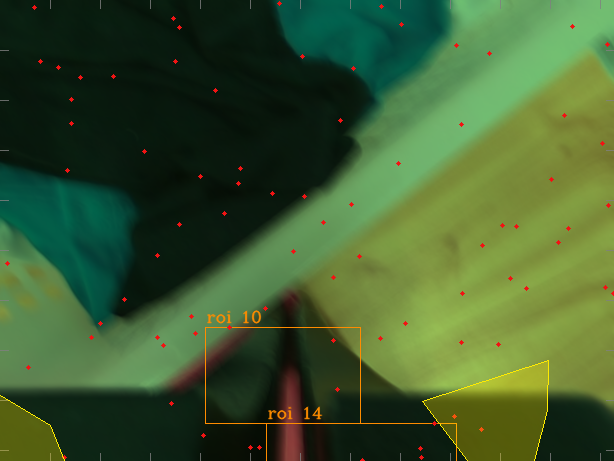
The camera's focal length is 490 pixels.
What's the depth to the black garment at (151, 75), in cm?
Roughly 16.8 cm.
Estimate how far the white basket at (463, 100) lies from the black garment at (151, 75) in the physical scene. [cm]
Around 10.6 cm.
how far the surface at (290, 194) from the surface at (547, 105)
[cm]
Straight line: 15.3 cm.
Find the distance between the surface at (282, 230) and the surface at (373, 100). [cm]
Straight line: 7.8 cm.
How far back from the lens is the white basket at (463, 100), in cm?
12.5 cm, roughly.
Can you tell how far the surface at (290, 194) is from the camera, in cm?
Approximately 13.6 cm.
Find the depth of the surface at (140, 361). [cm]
12.1 cm or so.
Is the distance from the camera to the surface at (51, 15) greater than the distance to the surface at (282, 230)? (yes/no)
yes
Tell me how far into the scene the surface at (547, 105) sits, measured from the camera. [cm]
The depth is 22.6 cm.
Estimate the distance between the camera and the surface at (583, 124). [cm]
Estimated at 22.6 cm.
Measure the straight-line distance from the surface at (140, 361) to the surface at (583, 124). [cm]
21.6 cm
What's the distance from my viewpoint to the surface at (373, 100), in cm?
17.8 cm from the camera.
